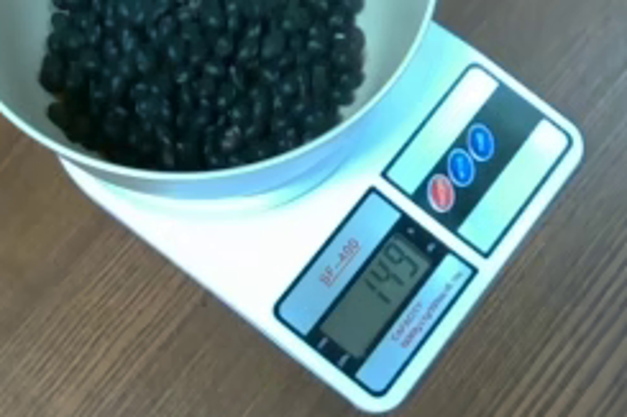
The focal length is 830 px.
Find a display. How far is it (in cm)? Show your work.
Position in the image: (392, 277)
Endpoints: (340, 343), (413, 247)
Span in pixels = sqrt((413 - 340)**2 + (343 - 247)**2) = 121 px
Real span ~ 4.9 cm
Distance = focal length * real span / span in pixels = 830 * 4.9 / 121 = 33.6 cm
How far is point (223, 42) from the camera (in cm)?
31.6
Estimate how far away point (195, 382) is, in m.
0.34
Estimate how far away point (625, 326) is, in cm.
34.8
